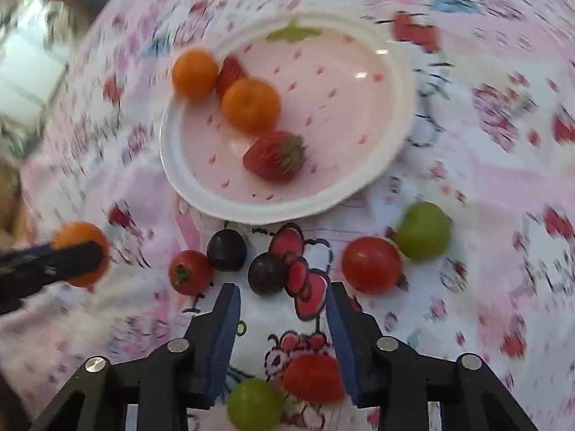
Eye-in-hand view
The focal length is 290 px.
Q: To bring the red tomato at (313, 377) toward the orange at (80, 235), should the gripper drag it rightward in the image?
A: no
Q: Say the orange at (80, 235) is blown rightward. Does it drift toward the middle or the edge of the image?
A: the middle
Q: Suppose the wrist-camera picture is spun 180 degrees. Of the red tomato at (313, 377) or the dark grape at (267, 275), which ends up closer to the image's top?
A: the red tomato
